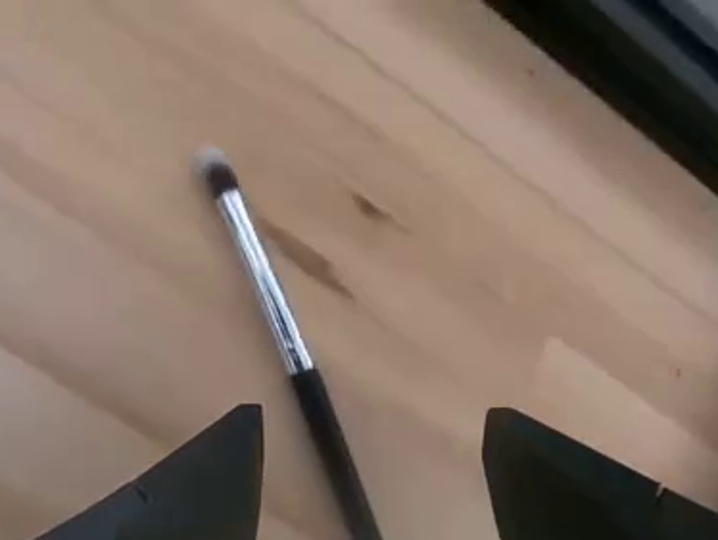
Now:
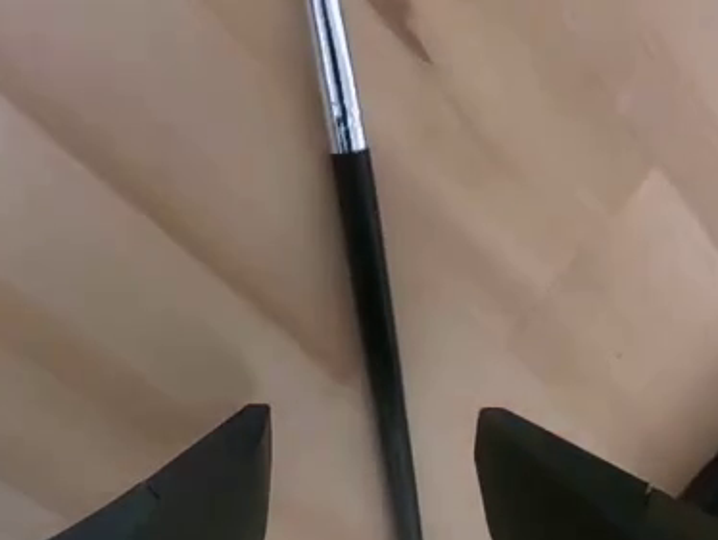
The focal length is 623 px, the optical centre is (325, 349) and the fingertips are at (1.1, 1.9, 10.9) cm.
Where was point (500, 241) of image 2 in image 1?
[439, 414]
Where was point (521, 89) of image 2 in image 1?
[426, 303]
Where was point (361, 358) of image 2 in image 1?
[342, 525]
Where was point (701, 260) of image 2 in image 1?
[616, 397]
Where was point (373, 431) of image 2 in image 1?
out of view
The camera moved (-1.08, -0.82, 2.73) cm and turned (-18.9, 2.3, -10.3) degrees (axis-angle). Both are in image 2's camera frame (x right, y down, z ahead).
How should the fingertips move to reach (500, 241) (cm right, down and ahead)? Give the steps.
Match in image 1: (439, 414)
Lens distortion: small
With the camera's turn undone = (439, 414) rotated by (18.9, -2.3, 10.3) degrees = (420, 225)
Disparity in x = 420 - 500 = -80 px
Pixels from centre = 420 - 325 = 95 px
Depth = (focal length * move right - pixels from centre * move ahead) / disparity = (623 * (-1.08) - 95 * 2.73) / (-80) = (-672.84 - 259.35) / (-80) = -932.19 / (-80) = 11.7 cm
Right of the camera = (x - centre x) * depth / focal length = (500 - 325) * 11.7 / 623 = 3.3 cm
Down from the camera = (y - centre y) * depth / focal length = (241 - 349) * 11.7 / 623 = -2.0 cm
Offset = (right, down, depth) - fingertips = (3.3, -2.0, 11.7) - (1.1, 1.9, 10.9) = (2.2, -3.9, 0.8) cm
Would the fingertips close on that exact spot? no
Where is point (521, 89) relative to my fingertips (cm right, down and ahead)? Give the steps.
Match in image 1: (426, 303)
Lens distortion: small
With the camera's turn undone = (426, 303) rotated by (18.9, -2.3, 10.3) degrees = (434, 104)
Disparity in x = 434 - 521 = -87 px
Pixels from centre = 434 - 325 = 109 px
Depth = (focal length * move right - pixels from centre * move ahead) / disparity = (623 * (-1.08) - 109 * 2.73) / (-87) = (-672.84 - 297.57) / (-87) = -970.41 / (-87) = 11.2 cm
Right of the camera = (x - centre x) * depth / focal length = (521 - 325) * 11.2 / 623 = 3.5 cm
Down from the camera = (y - centre y) * depth / focal length = (89 - 349) * 11.2 / 623 = -4.7 cm
Offset = (right, down, depth) - fingertips = (3.5, -4.7, 11.2) - (1.1, 1.9, 10.9) = (2.4, -6.6, 0.3) cm
Would the fingertips close on that exact spot? no
